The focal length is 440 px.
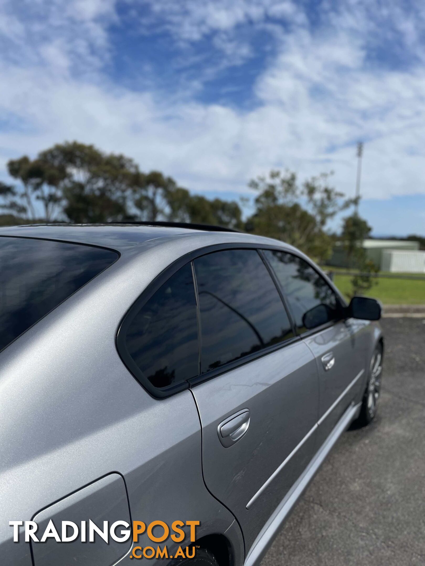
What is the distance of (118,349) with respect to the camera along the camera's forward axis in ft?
4.41

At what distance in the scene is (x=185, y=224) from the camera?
94.2 inches

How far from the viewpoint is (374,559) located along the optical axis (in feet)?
7.66

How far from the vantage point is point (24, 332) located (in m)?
1.26

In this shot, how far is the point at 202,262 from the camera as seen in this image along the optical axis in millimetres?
1919

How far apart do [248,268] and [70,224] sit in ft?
3.04

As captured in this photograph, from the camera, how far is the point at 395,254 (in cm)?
4419

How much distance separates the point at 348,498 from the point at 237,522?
5.22 feet

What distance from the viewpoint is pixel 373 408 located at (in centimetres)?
400

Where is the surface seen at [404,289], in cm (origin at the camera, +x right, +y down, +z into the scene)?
(771, 26, 1767)

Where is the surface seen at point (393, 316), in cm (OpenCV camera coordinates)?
(390, 72, 949)

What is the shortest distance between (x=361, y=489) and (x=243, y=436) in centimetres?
184

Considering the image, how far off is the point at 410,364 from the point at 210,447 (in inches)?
204

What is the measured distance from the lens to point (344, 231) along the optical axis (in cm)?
2616

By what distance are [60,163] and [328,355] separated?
4277 centimetres

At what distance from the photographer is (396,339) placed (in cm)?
726

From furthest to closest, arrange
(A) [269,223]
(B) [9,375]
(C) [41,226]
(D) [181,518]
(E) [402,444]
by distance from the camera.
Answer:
(A) [269,223], (E) [402,444], (C) [41,226], (D) [181,518], (B) [9,375]

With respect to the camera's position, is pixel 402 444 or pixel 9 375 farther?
pixel 402 444

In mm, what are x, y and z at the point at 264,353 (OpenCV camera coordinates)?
(245, 333, 2064)

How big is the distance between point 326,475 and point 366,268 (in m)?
6.84

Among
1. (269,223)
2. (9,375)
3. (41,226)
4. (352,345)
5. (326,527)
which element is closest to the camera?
(9,375)

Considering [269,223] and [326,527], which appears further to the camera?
[269,223]

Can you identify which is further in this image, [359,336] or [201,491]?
[359,336]
